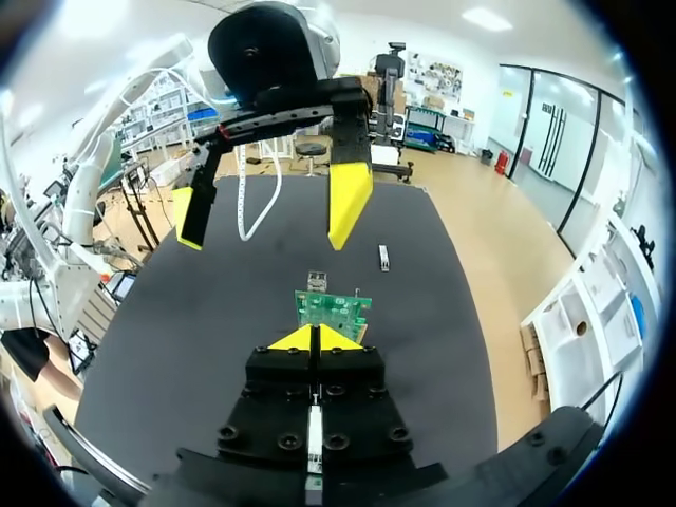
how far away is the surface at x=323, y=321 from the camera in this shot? Around 8in.
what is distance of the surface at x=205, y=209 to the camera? Depth: 5in.
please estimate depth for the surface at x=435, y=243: Roughly 18in.
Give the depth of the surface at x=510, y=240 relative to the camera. About 64in from the camera.
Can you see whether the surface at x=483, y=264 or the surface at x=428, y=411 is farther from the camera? The surface at x=483, y=264 is farther.
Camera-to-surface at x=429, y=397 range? Roughly 9in from the viewpoint.
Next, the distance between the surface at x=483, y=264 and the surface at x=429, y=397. Around 64in, point to point.
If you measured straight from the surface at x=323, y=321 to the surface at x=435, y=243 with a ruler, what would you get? Looks like 14in.
